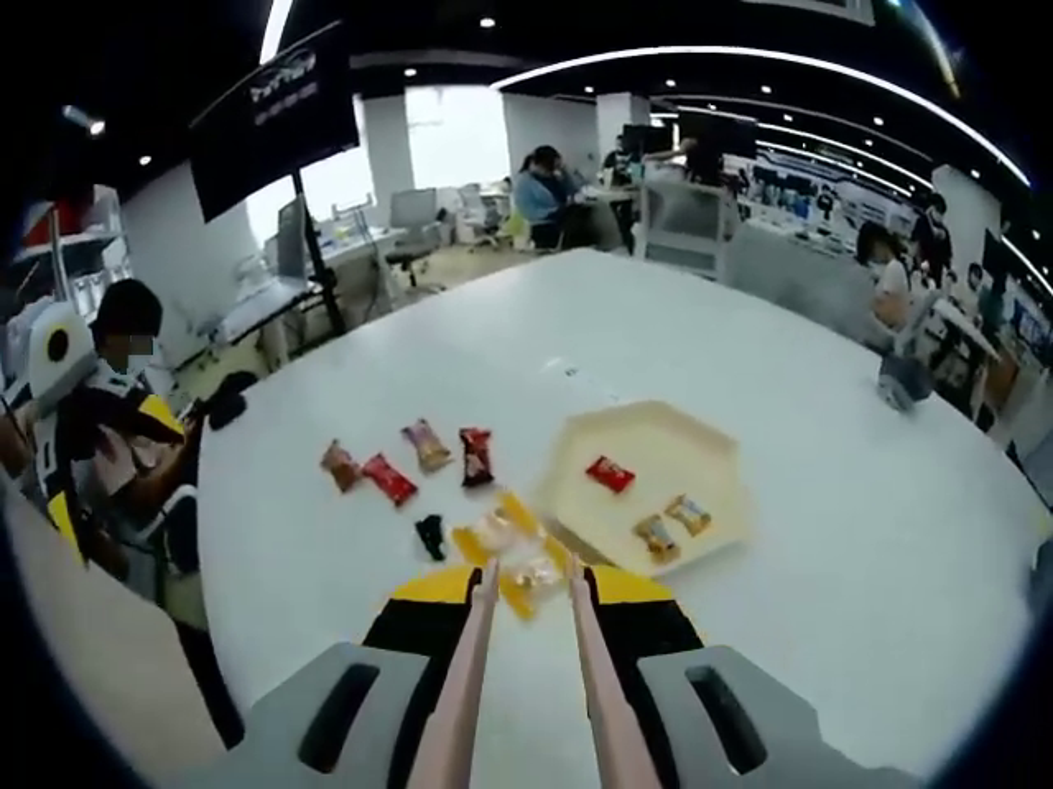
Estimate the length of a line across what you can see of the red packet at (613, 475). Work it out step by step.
Real size ≈ 4.2 cm
Edges: (592, 463), (628, 485)
Size in the image = √((628 − 592)² + (485 − 463)²) = 42 px
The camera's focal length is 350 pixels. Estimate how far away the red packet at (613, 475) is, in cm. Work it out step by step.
Distance from the camera = focal length × real size / size in the image = 350 × 4.2 / 42 = 35.0 cm
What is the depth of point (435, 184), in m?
4.161
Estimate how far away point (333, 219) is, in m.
2.381
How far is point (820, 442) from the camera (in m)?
0.349
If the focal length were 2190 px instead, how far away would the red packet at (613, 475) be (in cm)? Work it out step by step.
Distance from the camera = focal length × real size / size in the image = 2190 × 4.2 / 42 = 219.0 cm
